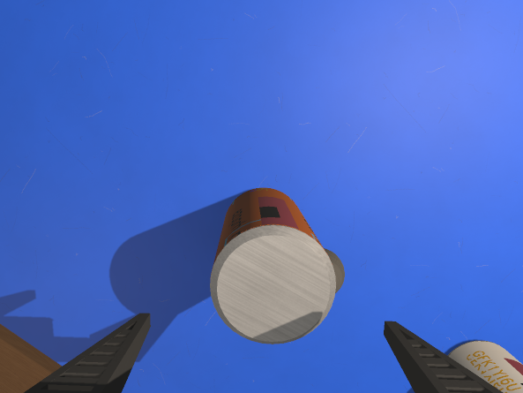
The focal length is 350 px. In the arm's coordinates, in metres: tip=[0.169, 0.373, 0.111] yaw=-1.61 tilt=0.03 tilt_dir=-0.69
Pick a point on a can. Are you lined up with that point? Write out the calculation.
Can: pixel (270, 270)
Where the gripper would land: (262, 291)
Gap right in the image ≈ 0.004 m
Gap up in the image ≈ 0.011 m
Image right, in the arm's axes = (cos(yaw), sin(yaw)) = (cos(-1.61), sin(-1.61)) = (-0.039, -0.999)
Image up, in the arm's axes = (-sin(yaw), cos(yaw)) = (0.999, -0.039)
Move = gap right × image right + gap up × image up = 0.004 × (-0.039, -0.999) + 0.011 × (0.999, -0.039) = (0.011, -0.004) m
Goal = tip + move = (0.169, 0.373) + (0.011, -0.004) = (0.180, 0.369) m
Distance to move = √(0.011² + (-0.004)²) = 0.012 m
Lined up (within 0.02 m)? 0.012 < 0.02, so yes
